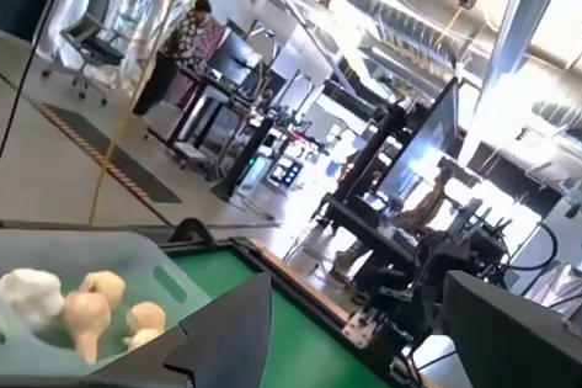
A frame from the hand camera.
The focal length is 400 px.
- How far forward is the small white garlic-like bulb at x=102, y=282, measured from the fingertips along where the gripper points? No need to be exact.
- About 27 cm.
- To grab the small white garlic-like bulb at x=102, y=282, do I steer left or right?
- Left!
